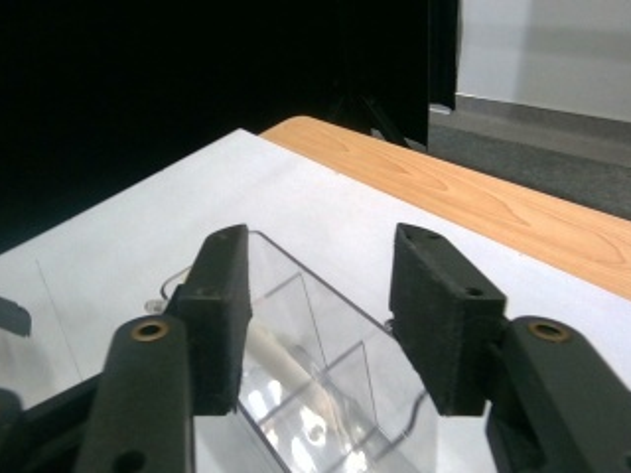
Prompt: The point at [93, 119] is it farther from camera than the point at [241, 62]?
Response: No.

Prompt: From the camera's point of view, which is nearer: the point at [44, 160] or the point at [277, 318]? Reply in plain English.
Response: I'd say the point at [277, 318].

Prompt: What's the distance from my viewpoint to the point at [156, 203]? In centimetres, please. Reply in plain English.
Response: Looks like 47.3 centimeters.

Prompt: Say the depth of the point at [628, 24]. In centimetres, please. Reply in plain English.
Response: Roughly 128.4 centimeters from the viewpoint.

